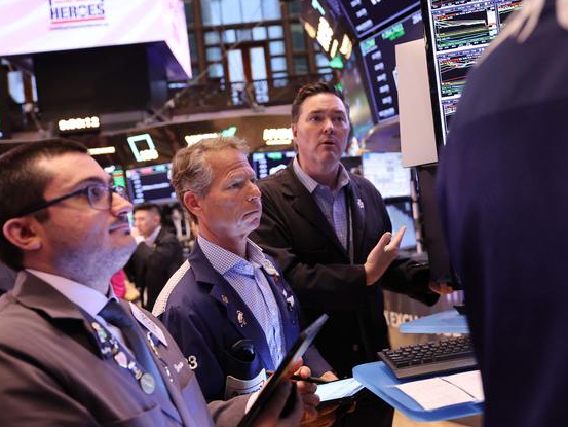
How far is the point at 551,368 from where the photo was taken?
0.54 metres

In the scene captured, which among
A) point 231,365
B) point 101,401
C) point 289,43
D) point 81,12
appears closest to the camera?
point 101,401

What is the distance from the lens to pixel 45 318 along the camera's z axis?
4.17 feet

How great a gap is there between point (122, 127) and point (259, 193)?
8.59 metres

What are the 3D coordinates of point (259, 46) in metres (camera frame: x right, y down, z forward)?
(-0.75, -5.08, 19.05)

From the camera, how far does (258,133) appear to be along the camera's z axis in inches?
392

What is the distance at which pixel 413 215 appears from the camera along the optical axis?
6.77m

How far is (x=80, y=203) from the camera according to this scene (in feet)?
4.74

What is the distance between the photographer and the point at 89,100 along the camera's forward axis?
32.5 feet

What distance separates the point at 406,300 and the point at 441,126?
122 inches

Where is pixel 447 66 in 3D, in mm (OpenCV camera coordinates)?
(527, -474, 2016)

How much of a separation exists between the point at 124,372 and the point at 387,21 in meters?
4.34

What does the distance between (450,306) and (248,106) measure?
12.1 meters

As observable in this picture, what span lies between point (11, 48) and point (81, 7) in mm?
1169

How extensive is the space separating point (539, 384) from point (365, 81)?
529cm

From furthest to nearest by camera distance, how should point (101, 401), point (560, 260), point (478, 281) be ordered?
point (101, 401) → point (478, 281) → point (560, 260)

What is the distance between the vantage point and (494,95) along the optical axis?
1.89 ft

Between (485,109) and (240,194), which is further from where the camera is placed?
(240,194)

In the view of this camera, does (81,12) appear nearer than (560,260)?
No

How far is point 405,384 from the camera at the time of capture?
5.07 ft

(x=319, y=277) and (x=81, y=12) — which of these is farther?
(x=81, y=12)

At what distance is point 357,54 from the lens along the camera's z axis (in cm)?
557

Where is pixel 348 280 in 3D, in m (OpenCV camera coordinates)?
(0.25, 0.26, 2.40)
